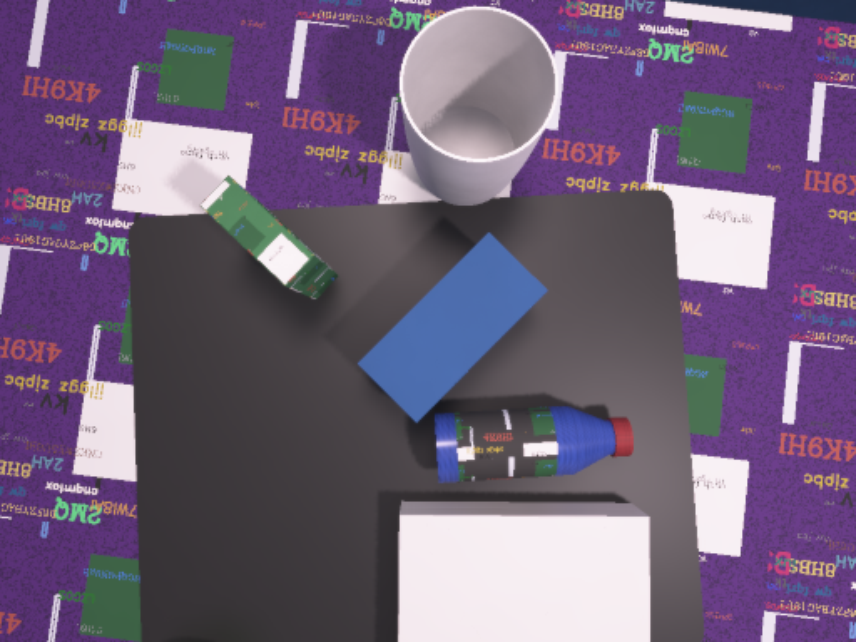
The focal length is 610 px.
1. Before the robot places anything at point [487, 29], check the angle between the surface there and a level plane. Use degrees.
Approximately 90 deg
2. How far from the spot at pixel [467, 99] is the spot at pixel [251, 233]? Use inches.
Approximately 8.5 in
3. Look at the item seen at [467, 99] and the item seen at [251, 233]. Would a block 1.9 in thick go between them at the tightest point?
Yes
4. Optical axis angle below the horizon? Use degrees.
Approximately 87 deg
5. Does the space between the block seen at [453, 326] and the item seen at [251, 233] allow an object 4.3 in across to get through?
No
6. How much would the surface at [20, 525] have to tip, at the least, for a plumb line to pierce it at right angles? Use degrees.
Approximately 0 deg
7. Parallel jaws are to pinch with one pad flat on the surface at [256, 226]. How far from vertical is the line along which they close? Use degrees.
Approximately 0 deg
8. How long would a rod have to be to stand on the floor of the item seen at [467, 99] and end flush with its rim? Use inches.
Approximately 5.3 in
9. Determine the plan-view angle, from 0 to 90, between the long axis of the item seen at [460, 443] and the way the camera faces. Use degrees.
Approximately 86 deg
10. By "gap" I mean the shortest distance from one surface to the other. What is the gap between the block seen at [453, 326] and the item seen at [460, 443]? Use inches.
Approximately 0.3 in
